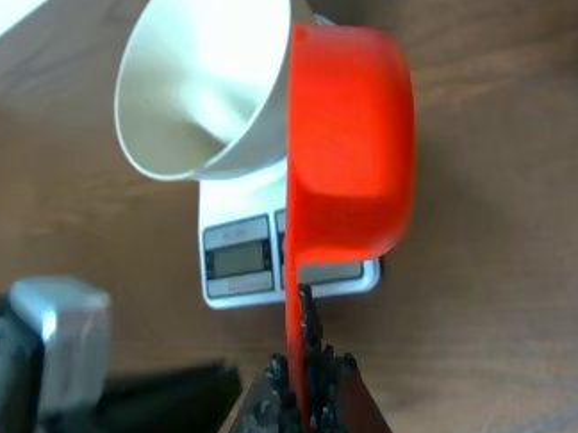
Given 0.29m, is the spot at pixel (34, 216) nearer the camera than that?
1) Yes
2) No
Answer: 2)
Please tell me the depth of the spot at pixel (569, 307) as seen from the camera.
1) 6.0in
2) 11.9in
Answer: 2)
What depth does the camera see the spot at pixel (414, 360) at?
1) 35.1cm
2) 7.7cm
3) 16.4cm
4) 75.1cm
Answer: 1)
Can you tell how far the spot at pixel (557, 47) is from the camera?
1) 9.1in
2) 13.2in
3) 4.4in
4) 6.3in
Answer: 2)
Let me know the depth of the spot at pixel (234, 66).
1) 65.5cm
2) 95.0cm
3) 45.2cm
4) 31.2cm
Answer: 3)
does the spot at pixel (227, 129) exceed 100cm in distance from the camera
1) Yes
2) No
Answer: 2)
